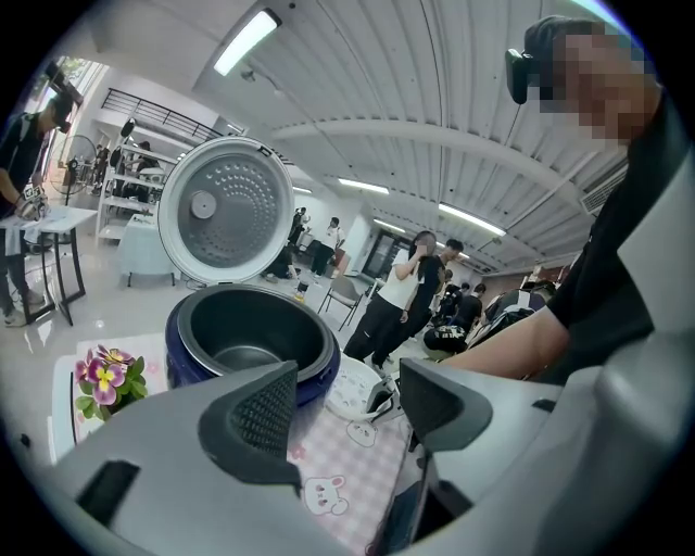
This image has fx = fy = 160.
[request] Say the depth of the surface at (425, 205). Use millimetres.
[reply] About 3399 mm.
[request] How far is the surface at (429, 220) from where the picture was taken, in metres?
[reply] I'd say 4.040 m.
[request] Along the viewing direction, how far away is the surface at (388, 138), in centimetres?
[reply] That's 191.8 cm.
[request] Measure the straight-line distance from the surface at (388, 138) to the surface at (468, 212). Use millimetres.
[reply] Approximately 1774 mm.
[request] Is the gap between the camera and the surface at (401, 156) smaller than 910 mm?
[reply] No.
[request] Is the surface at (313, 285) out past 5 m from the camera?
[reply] No.
